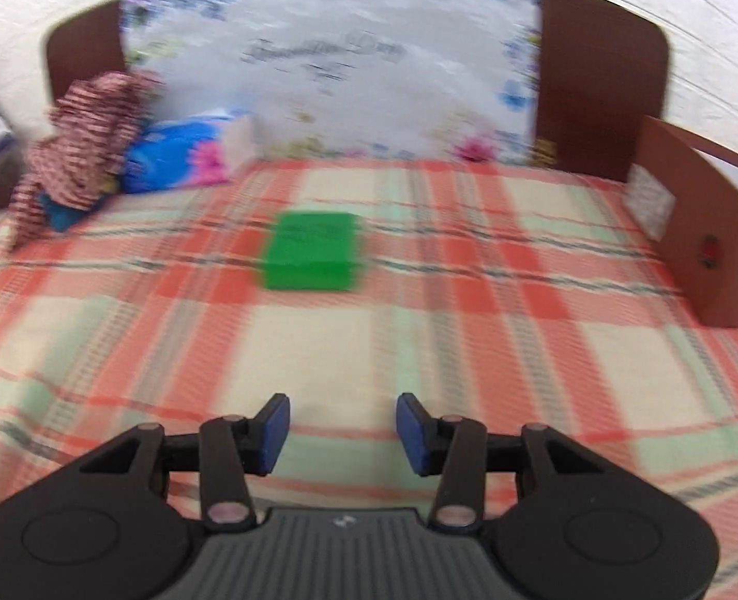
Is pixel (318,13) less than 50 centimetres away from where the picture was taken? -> yes
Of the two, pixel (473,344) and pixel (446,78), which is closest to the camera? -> pixel (473,344)
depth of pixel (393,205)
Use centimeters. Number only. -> 31.0
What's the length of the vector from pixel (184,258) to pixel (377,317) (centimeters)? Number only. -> 14.6
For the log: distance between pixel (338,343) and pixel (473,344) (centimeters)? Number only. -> 7.0
